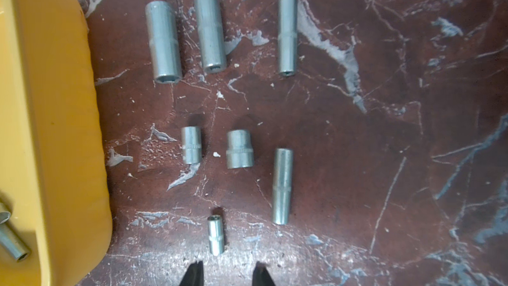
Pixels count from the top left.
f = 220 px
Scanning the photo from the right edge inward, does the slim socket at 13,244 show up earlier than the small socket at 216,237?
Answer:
No
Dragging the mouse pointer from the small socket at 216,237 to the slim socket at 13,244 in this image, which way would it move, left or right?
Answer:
Left
